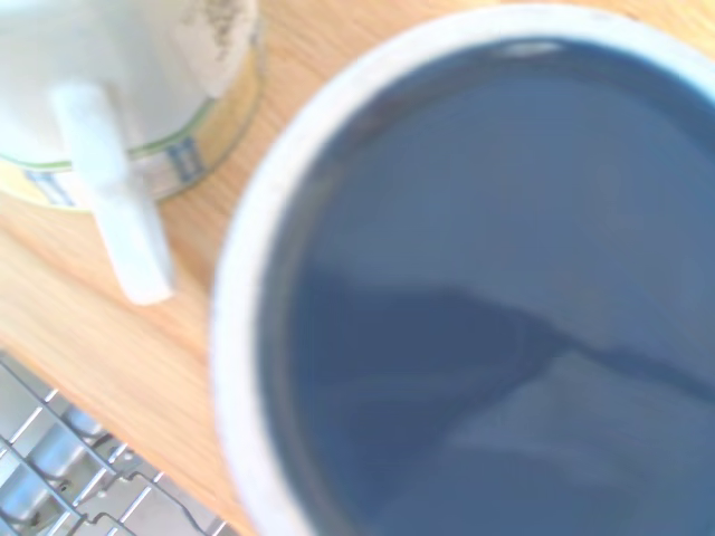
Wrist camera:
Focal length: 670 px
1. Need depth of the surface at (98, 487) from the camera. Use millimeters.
Seen from the camera, the surface at (98, 487) lies at a depth of 437 millimeters.
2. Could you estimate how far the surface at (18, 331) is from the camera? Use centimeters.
The estimated depth of the surface at (18, 331) from the camera is 16 centimeters.
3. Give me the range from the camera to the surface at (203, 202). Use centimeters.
The z-distance from the camera to the surface at (203, 202) is 18 centimeters.
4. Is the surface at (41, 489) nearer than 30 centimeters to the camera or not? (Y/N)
N
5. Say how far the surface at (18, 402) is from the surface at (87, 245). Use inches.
The Euclidean distance from the surface at (18, 402) to the surface at (87, 245) measures 13 inches.
